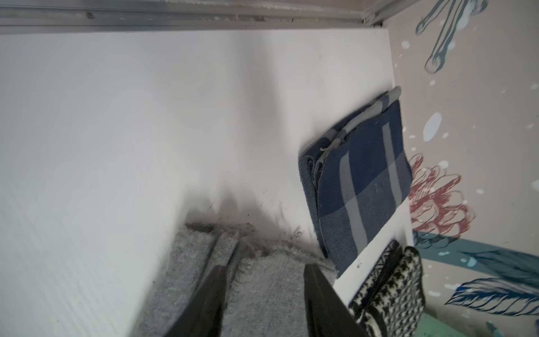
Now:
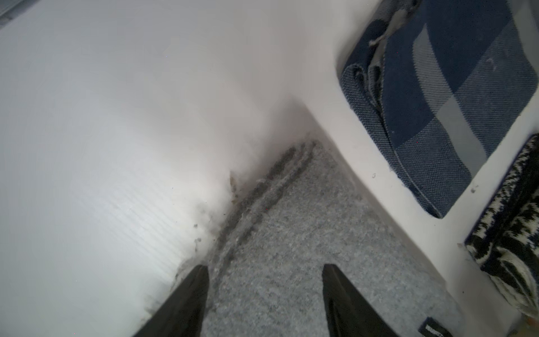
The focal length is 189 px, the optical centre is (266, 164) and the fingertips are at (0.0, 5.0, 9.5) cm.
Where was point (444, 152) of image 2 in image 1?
[346, 230]
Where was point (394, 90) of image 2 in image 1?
[326, 180]
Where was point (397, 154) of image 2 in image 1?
[320, 222]
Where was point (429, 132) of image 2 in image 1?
[340, 214]
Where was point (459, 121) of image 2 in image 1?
[356, 214]
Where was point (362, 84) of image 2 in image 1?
[310, 169]
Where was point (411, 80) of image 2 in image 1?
[336, 178]
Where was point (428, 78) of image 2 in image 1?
[344, 181]
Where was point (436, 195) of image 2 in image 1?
[337, 259]
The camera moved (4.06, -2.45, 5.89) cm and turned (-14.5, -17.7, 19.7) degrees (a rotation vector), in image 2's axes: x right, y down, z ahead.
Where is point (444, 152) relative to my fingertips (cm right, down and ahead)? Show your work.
Match in image 1: (346, 230)
Lens distortion: small, but non-square pixels can throw off triangulation
Estimated depth ≈ 20.9 cm
Right of the camera = (x - centre x) * depth / focal length = (444 - 266) * 20.9 / 189 = 19.7 cm
Down from the camera = (y - centre y) * depth / focal length = (152 - 164) * 20.9 / 189 = -1.3 cm
From the fingertips = (right, down, depth) - fingertips = (19.7, -1.3, 20.9) - (0.0, 5.0, 9.5) = (19.7, -6.3, 11.4) cm
Between the fingers? no
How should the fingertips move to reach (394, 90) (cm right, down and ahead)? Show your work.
Match in image 1: (326, 180)
Lens distortion: small
Corrected for the turn = (326, 180) rotated by (14.5, 17.7, -19.7) degrees = (395, 94)
Disparity in y = 94 - 90 = 4 px, too small to triangulate
Estimated depth ≈ 17.0 cm
Right of the camera ≈ 11.5 cm
Down from the camera ≈ -6.3 cm
From the fingertips = (right, down, depth) - fingertips = (11.5, -6.3, 17.0) - (0.0, 5.0, 9.5) = (11.5, -11.3, 7.5) cm
Between the fingers? no
